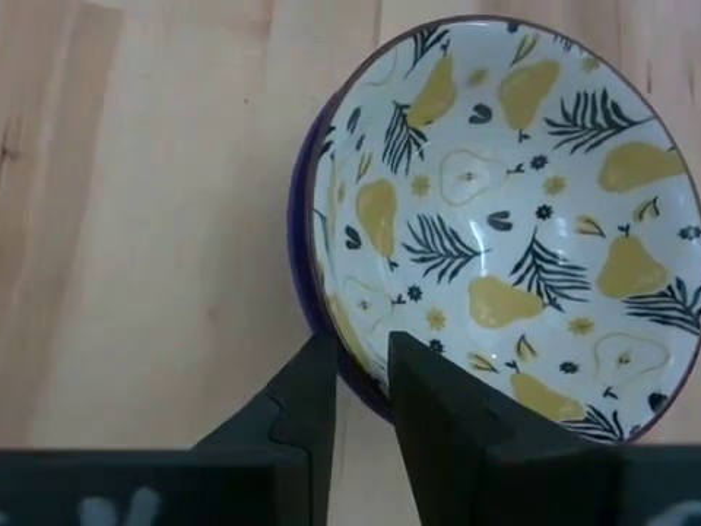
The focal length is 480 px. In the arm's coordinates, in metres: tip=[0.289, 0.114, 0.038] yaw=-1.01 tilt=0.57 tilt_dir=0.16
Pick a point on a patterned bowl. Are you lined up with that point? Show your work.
Patterned bowl: at (507, 233)
Spot straight below the gripper: (361, 345)
Error right in the picture ≈ 0.057 m
Error up in the picture ≈ 0.035 m
Picture right, in the arm's axes = (cos(yaw), sin(yaw)) = (cos(-1.01), sin(-1.01)) = (0.532, -0.847)
Picture up, in the arm's axes = (-sin(yaw), cos(yaw)) = (0.847, 0.532)
Move = error right * picture right + error up * picture up = 0.057 * (0.532, -0.847) + 0.035 * (0.847, 0.532) = (0.060, -0.030) m
Target = tip + move = (0.289, 0.114) + (0.060, -0.030) = (0.349, 0.084) m
Distance to move = sqrt(0.060^2 + (-0.030)^2) = 0.067 m
Lined up (within 0.02 m)? 0.067 >= 0.02, so no
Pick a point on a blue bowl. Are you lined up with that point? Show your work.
Blue bowl: at (361, 382)
Spot straight below the gripper: (361, 345)
Error right in the picture ≈ -0.001 m
Error up in the picture ≈ -0.008 m
Picture right, in the arm's axes = (cos(yaw), sin(yaw)) = (cos(-1.01), sin(-1.01)) = (0.532, -0.847)
Picture up, in the arm's axes = (-sin(yaw), cos(yaw)) = (0.847, 0.532)
Move = error right * picture right + error up * picture up = -0.001 * (0.532, -0.847) + (-0.008) * (0.847, 0.532) = (-0.007, -0.003) m
Target = tip + move = (0.289, 0.114) + (-0.007, -0.003) = (0.282, 0.111) m
Distance to move = sqrt((-0.007)^2 + (-0.003)^2) = 0.008 m
Lined up (within 0.02 m)? 0.008 < 0.02, so yes
